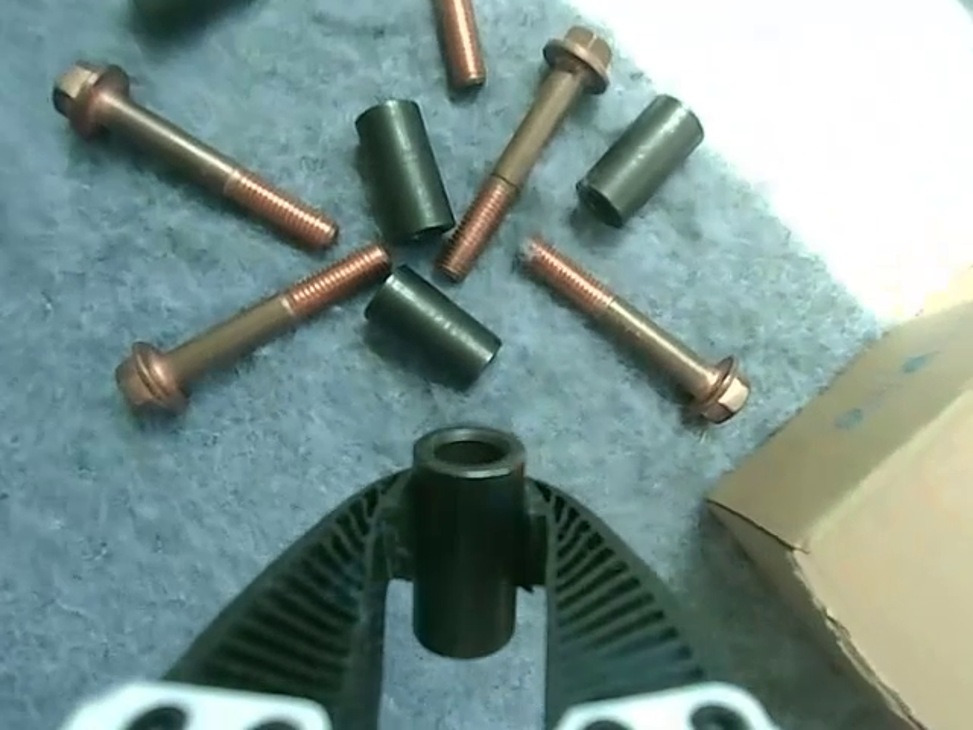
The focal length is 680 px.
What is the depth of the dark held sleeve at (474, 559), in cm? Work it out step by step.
True span ~ 3.9 cm
Endpoints: (470, 425), (478, 657)
Span in the image = sqrt((478 - 470)**2 + (657 - 425)**2) = 232 px
Depth = focal length * true span / span in the image = 680 * 3.9 / 232 = 11.4 cm
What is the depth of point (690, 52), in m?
0.198
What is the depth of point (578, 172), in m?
0.195
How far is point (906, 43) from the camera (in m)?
0.204
